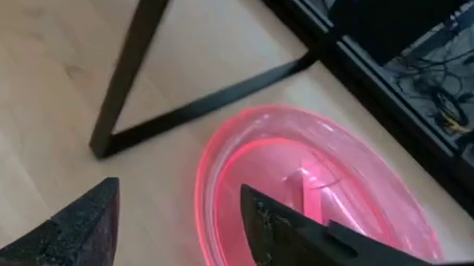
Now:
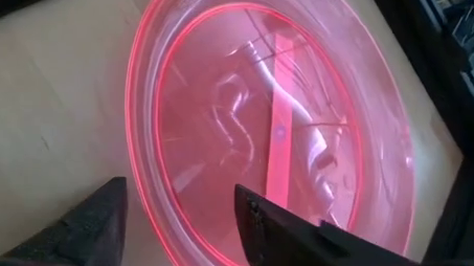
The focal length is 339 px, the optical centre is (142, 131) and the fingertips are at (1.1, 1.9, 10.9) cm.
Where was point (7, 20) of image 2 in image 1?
[127, 153]
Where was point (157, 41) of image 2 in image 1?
[214, 164]
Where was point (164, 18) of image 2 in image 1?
[219, 151]
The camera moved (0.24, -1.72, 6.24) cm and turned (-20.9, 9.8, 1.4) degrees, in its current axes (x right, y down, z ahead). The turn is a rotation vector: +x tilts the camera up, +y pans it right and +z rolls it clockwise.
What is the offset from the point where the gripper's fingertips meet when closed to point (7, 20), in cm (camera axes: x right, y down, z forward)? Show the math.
Same point in image 1: (127, 153)
Lens distortion: small
With the camera's turn undone = (127, 153) rotated by (20.9, -9.8, -1.4) degrees = (64, 26)
Shift in x = 64 - 7 = 57 px
Pixels from centre = 64 - 142 = -78 px
Depth = (focal length * move right - pixels from centre * move ahead) / shift = (339 * 0.24 - (-78) * 6.24) / 57 = (81.36 - (-486.72)) / 57 = 568.08 / 57 = 10.0 cm
Right of the camera = (x - centre x) * depth / focal length = (7 - 142) * 10.0 / 339 = -4.0 cm
Down from the camera = (y - centre y) * depth / focal length = (20 - 131) * 10.0 / 339 = -3.3 cm
Offset = (right, down, depth) - fingertips = (-4.0, -3.3, 10.0) - (1.1, 1.9, 10.9) = (-5.1, -5.2, -0.9) cm
If I closed now, would that point be between the fingertips? no
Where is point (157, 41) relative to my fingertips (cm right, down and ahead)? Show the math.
Same point in image 1: (214, 164)
Lens distortion: small
With the camera's turn undone = (214, 164) rotated by (20.9, -9.8, -1.4) degrees = (155, 37)
Shift in y = 37 - 41 = -4 px, too small to triangulate
Depth: about 12.3 cm
Right of the camera = (x - centre x) * depth / focal length = (157 - 142) * 12.3 / 339 = 0.5 cm
Down from the camera = (y - centre y) * depth / focal length = (41 - 131) * 12.3 / 339 = -3.3 cm
Offset = (right, down, depth) - fingertips = (0.5, -3.3, 12.3) - (1.1, 1.9, 10.9) = (-0.6, -5.2, 1.4) cm
If I closed now, would that point be between the fingertips? no
